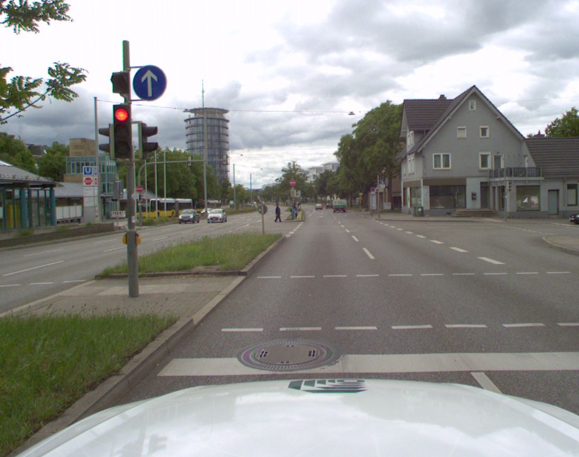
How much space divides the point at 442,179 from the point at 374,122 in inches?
792

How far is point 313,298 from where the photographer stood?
25.4ft

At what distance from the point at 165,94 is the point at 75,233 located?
2437 cm

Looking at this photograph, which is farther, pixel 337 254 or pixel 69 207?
pixel 69 207

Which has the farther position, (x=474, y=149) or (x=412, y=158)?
(x=412, y=158)

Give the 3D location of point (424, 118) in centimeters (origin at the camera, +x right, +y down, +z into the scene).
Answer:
(1382, -1092, 4574)

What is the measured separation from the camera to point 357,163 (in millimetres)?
59904

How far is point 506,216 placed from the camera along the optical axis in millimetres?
35696

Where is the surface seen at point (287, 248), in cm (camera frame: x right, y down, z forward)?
(2, 65, 1616)

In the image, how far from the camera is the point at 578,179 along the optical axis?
3764 centimetres

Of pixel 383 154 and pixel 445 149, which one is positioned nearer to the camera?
pixel 445 149

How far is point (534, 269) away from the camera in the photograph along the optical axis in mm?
10227

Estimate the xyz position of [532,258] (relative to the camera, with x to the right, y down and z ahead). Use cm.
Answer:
(662, 80, 1223)

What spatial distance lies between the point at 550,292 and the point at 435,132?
36.7 metres

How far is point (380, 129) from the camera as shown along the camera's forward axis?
58.7 metres

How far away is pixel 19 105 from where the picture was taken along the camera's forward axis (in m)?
3.84

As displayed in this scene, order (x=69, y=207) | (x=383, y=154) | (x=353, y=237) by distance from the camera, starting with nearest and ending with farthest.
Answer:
(x=353, y=237) → (x=69, y=207) → (x=383, y=154)

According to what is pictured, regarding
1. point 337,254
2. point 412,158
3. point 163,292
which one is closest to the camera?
point 163,292

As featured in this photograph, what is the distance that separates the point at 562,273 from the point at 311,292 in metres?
5.64

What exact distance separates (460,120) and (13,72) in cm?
4318

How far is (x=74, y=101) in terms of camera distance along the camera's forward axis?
390 cm

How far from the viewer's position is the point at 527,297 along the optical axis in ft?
23.9

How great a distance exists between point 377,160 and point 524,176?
2185cm
